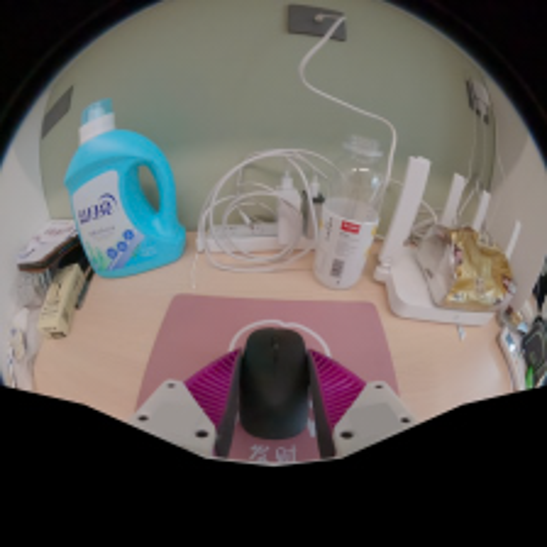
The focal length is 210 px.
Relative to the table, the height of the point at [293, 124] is 184 mm.
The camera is 198 mm above the table.
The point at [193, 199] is 61 mm above the table.
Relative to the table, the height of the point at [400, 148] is 179 mm.
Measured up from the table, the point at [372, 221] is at 102 mm.
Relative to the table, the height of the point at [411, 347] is 0 mm.
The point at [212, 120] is 194 mm above the table.
